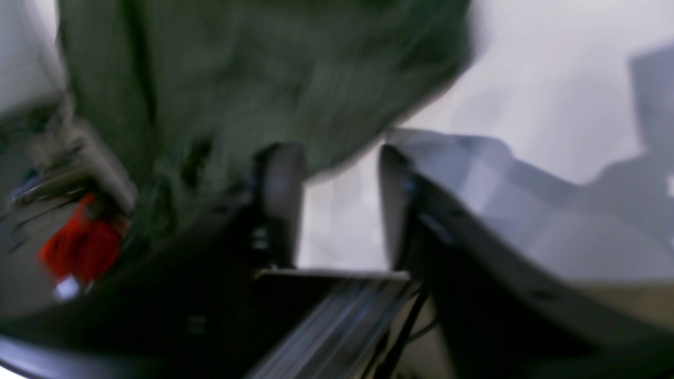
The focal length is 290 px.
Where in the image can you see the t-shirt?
(263, 79)

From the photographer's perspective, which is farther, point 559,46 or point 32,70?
point 32,70

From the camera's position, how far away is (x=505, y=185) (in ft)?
0.416

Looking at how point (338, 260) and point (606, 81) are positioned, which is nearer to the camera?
point (606, 81)

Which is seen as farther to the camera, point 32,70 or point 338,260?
point 32,70

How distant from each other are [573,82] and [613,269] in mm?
79

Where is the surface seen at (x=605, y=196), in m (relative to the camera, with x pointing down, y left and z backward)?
(0.003, -0.099, -0.106)

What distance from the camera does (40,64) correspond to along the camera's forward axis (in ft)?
1.733

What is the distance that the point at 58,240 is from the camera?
1.339 m

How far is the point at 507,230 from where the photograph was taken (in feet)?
0.444

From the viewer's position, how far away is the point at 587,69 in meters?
0.093

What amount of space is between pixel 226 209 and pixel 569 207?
129 millimetres

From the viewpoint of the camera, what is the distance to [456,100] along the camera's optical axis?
11.8 cm

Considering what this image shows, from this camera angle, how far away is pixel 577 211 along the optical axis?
11.5cm

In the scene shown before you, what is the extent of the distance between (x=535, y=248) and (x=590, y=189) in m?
0.036

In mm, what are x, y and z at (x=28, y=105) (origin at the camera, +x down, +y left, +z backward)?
(-160, 589, -538)

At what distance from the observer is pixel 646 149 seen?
3.66 inches
